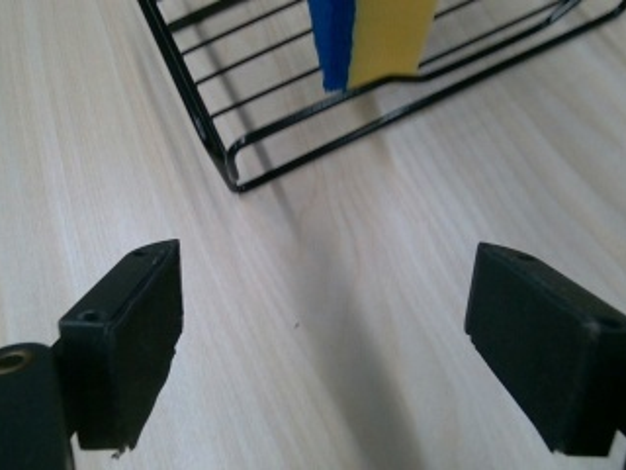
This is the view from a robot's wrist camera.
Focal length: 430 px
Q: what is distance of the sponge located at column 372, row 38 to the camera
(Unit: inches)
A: 5.5 inches
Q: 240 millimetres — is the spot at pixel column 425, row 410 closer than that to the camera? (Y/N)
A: Y
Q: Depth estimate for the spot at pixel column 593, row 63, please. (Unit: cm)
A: 20.1 centimetres
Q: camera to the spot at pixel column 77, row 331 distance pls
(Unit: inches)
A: 2.5 inches
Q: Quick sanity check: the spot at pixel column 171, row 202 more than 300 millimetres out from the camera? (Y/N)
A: N
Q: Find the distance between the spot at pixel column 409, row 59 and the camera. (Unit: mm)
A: 151 millimetres
